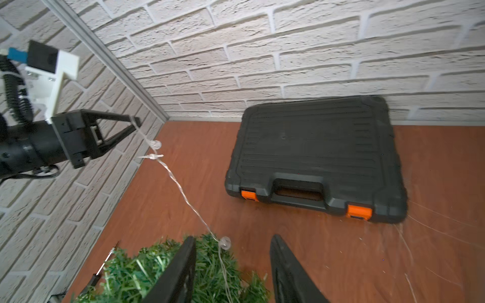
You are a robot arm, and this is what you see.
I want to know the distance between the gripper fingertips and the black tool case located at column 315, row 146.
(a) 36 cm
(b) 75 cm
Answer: (a) 36 cm
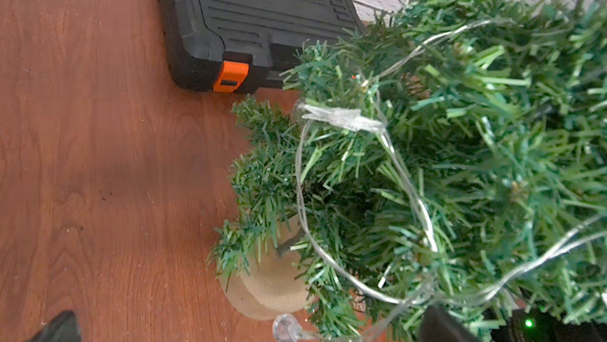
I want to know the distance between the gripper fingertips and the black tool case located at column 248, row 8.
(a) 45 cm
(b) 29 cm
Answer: (a) 45 cm
